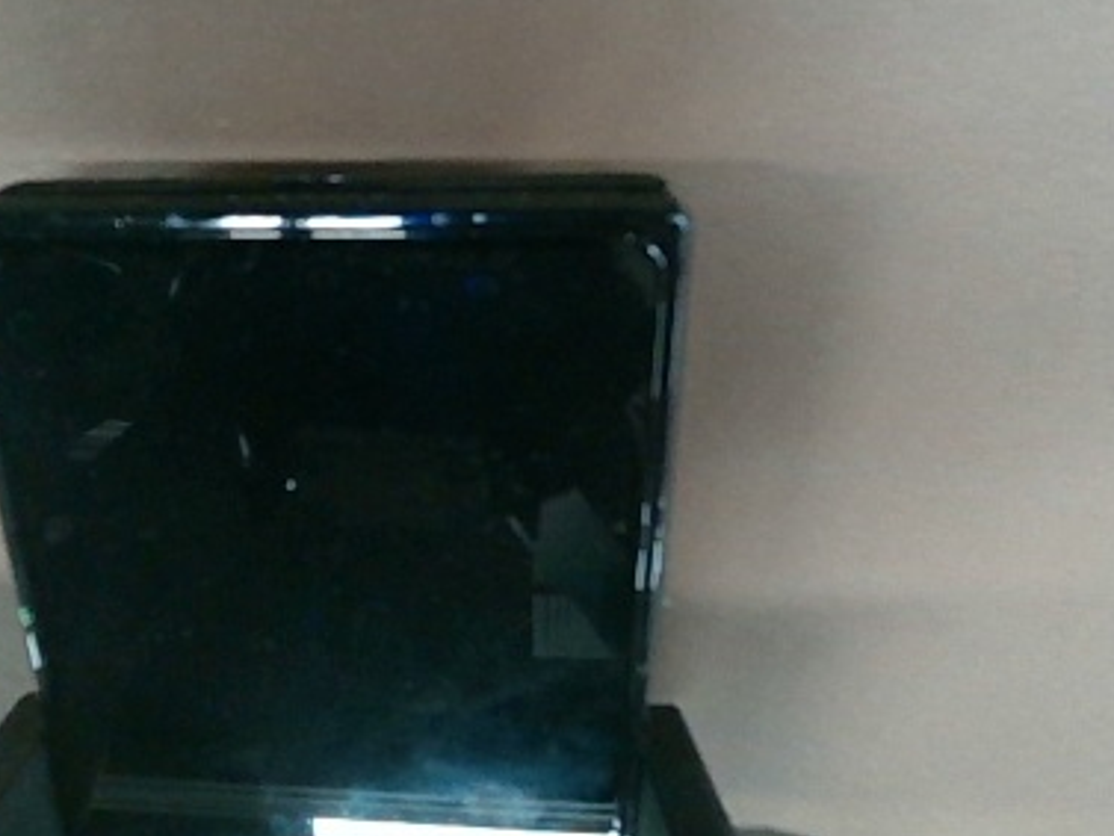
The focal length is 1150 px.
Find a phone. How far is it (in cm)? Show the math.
Pixel: (326, 429)
Opposite edges: (22, 601), (651, 601)
Apparent size = 651 - 22 = 629 px
True size ~ 7.0 cm
Depth = focal length * true size / apparent size = 1150 * 7.0 / 629 = 12.8 cm
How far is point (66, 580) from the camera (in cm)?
12.6
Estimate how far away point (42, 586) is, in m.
0.126
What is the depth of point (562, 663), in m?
0.127
